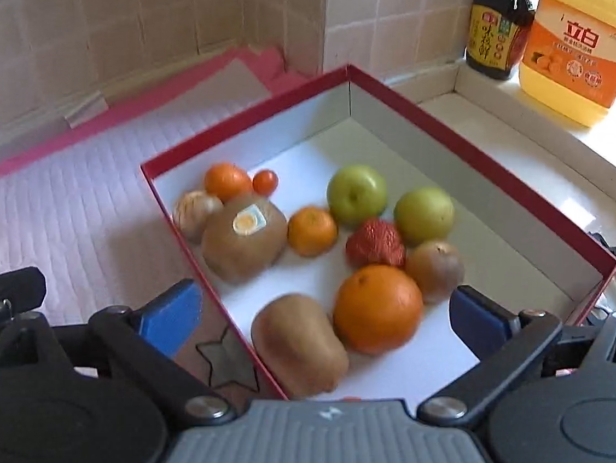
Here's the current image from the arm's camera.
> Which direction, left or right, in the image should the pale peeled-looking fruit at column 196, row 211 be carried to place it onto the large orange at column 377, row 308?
Right.
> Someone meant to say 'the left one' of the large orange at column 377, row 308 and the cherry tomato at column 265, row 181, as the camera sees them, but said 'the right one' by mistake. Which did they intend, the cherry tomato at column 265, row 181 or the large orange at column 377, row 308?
The cherry tomato.
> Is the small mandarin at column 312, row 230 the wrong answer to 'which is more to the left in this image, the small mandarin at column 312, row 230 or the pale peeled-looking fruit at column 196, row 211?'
Yes.
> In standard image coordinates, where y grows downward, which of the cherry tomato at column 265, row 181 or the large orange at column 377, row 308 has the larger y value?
The large orange.
